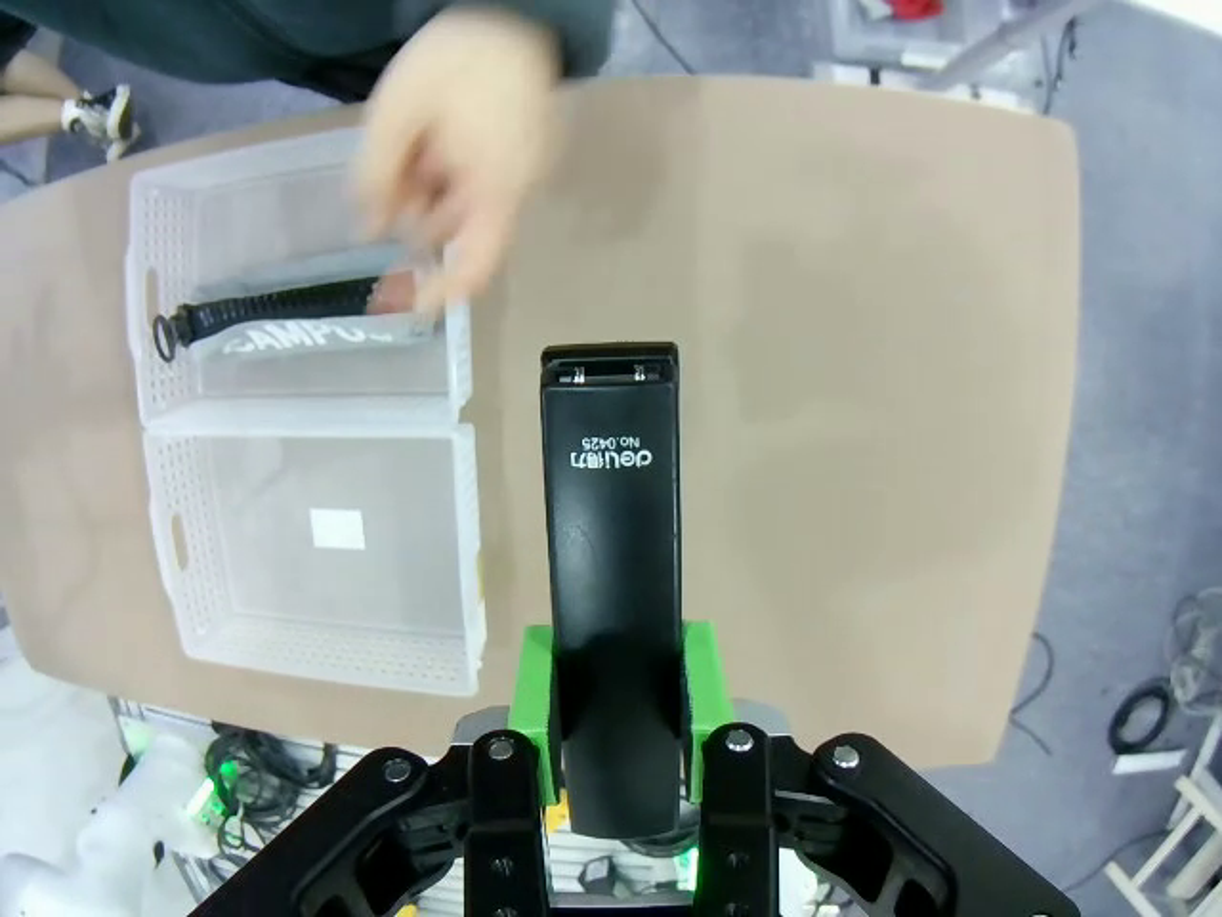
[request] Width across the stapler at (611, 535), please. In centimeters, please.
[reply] Just about 2.5 centimeters.
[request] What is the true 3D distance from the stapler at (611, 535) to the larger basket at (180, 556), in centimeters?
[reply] Looks like 57.6 centimeters.
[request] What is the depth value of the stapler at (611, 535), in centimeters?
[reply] Roughly 12.9 centimeters from the viewpoint.
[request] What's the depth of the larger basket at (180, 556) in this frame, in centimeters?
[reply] It's roughly 54.5 centimeters from the lens.
